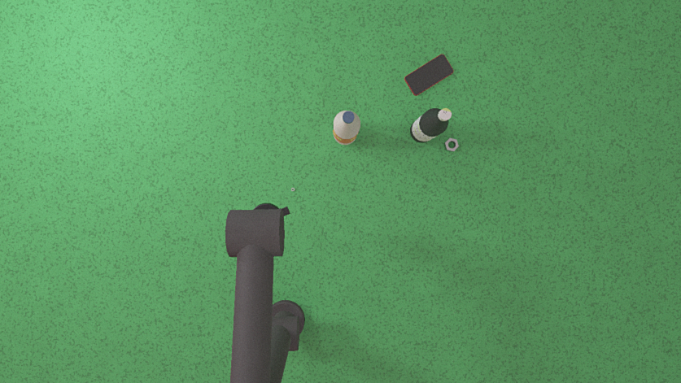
camera to the spot at pixel [229, 246] distance pls
Measure in feet.
2.8 feet.
how far away is the bottle at [346, 127] from the camera in this shot
Measure in feet.
Approximately 3.9 feet.
Tell me the distance between the camera and the spot at pixel [425, 80]. Measure in feet.
The spot at pixel [425, 80] sits about 4.7 feet away.
